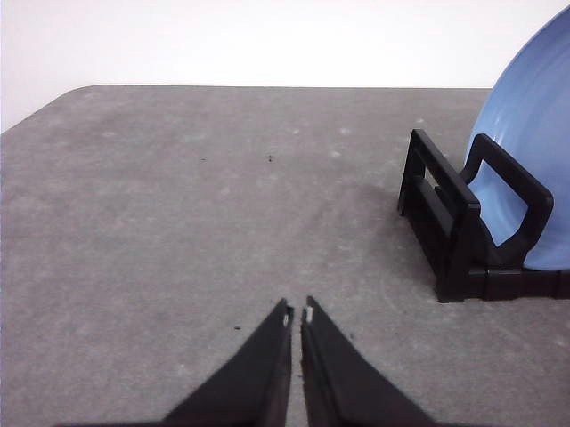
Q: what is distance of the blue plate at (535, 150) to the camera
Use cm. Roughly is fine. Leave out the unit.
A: 33
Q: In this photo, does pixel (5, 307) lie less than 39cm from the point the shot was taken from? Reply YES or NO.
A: YES
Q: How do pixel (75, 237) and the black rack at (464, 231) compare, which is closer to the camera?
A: black rack at (464, 231)
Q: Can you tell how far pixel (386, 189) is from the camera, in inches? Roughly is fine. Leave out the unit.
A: 16
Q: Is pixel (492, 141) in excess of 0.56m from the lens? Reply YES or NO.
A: NO
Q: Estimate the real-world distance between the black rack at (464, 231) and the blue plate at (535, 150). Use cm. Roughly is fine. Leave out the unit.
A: 14
